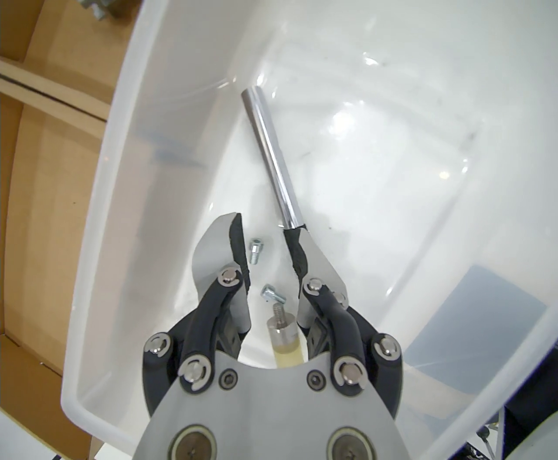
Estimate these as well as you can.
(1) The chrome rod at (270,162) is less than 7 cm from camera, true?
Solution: Nope.
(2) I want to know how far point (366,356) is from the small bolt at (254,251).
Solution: 11.4 cm.
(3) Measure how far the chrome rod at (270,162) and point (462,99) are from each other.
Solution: 14.3 cm.
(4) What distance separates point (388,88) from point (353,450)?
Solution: 19.2 cm.
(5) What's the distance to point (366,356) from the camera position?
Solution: 7.1 cm.
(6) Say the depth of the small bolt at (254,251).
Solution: 17.1 cm.
